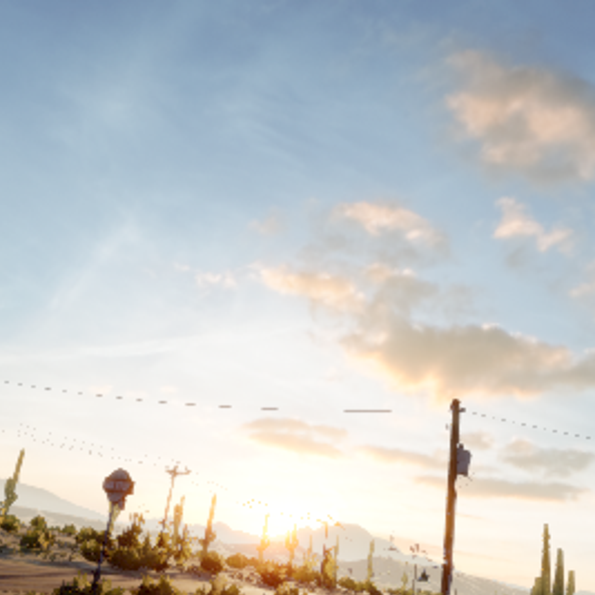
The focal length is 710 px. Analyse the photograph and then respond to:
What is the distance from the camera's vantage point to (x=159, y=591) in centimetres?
2809

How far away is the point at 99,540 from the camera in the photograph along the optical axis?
73206mm

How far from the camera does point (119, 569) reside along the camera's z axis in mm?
50256

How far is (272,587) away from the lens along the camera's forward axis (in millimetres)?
73289

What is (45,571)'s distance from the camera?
36.2 metres

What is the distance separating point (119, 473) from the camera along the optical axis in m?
25.7
